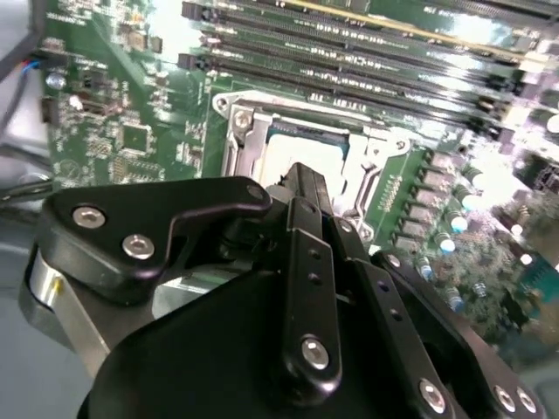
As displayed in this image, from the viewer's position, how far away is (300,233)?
0.10 m

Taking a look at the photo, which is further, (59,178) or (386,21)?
(59,178)

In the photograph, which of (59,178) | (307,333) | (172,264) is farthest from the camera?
(59,178)

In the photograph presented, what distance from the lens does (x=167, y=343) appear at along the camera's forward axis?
6.2cm

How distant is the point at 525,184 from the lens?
183mm

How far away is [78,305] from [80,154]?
0.16 metres

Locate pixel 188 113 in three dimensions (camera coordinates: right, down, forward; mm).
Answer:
(-48, -49, 183)

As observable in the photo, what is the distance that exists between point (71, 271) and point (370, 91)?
0.15 metres

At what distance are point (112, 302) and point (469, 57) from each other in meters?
0.17

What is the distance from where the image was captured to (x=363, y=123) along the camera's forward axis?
6.92 inches

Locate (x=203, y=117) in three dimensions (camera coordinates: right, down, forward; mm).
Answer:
(-40, -47, 183)

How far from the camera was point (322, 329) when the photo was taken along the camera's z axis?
7.0 cm

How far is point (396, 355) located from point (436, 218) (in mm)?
145

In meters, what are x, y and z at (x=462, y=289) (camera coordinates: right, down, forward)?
(0.118, 0.053, 0.221)

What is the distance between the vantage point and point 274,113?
0.572 ft

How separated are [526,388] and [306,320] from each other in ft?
0.21

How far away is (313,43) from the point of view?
0.16 metres

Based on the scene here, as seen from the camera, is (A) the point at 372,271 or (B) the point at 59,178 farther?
(B) the point at 59,178

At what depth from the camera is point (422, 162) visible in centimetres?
18.5

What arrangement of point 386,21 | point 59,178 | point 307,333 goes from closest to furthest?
1. point 307,333
2. point 386,21
3. point 59,178

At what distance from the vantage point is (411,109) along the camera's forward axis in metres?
0.17

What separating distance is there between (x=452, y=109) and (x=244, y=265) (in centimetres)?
13.0

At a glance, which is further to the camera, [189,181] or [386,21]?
[386,21]
